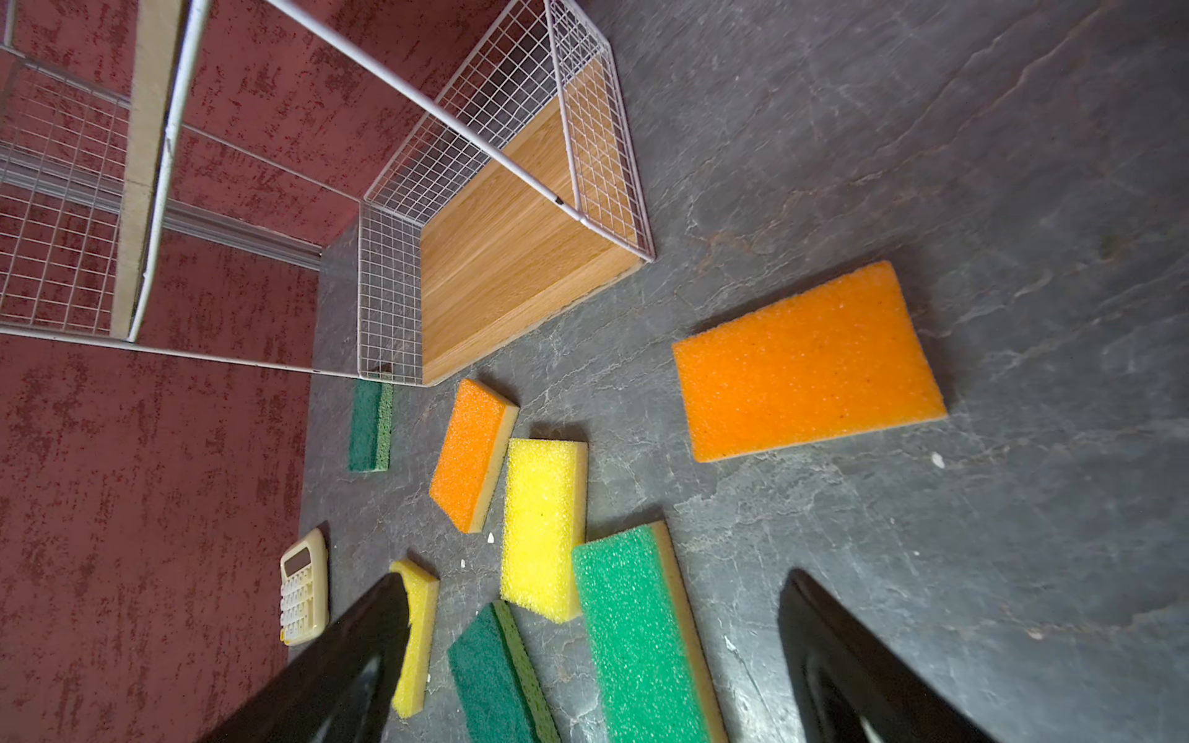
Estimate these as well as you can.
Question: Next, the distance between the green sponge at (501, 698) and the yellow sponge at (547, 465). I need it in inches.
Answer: Roughly 6.5 in.

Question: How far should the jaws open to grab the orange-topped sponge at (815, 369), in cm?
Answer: Close to 6.8 cm.

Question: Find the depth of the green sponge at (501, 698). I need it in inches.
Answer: Roughly 12.3 in.

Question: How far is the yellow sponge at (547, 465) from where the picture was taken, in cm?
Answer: 31.1 cm from the camera.

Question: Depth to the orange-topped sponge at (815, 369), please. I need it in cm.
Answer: Maybe 20.6 cm.

